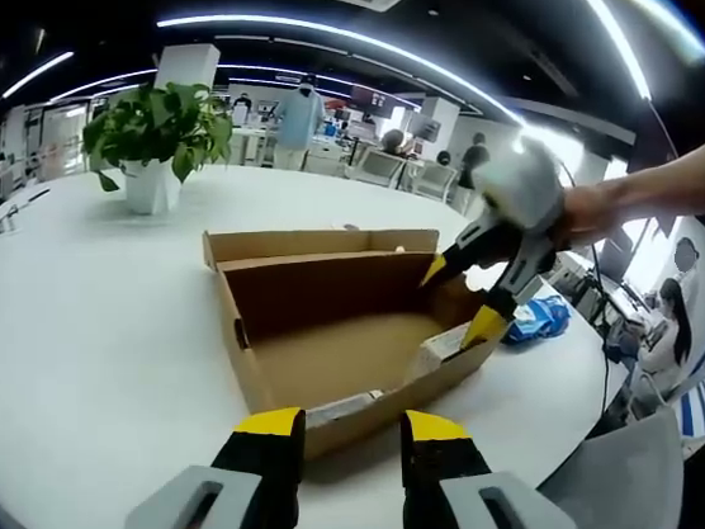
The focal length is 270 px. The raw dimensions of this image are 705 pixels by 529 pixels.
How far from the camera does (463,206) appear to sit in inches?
125.87

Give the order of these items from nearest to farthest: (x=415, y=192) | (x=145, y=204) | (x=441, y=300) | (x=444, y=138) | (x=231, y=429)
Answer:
(x=231, y=429) → (x=441, y=300) → (x=145, y=204) → (x=415, y=192) → (x=444, y=138)

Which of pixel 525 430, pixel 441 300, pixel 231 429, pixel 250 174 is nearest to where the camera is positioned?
pixel 231 429

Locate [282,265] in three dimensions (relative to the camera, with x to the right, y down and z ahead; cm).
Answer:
(-6.6, 0.1, 24.7)

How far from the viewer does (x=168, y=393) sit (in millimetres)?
179

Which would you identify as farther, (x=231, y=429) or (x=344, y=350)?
(x=344, y=350)

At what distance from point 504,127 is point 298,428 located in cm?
565.6

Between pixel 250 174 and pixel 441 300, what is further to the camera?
pixel 250 174

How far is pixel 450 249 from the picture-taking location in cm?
28.7

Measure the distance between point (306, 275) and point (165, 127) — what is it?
16.11 inches

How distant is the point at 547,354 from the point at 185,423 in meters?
0.550

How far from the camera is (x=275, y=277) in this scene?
249 mm

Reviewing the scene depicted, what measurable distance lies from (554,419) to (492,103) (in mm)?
5048

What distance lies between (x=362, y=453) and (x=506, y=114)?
18.060 ft

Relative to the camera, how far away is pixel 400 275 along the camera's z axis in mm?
357

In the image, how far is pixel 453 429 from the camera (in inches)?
3.02

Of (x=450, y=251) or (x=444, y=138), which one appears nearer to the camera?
(x=450, y=251)

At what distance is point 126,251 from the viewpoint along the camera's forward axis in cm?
33.1

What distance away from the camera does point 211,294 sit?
310 millimetres

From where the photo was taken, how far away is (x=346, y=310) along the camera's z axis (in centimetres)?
33.2

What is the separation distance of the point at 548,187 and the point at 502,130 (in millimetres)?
5407

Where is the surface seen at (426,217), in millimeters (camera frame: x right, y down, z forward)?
(261, -168, 912)

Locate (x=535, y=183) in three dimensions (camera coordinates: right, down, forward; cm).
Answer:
(15.8, -7.4, 18.5)
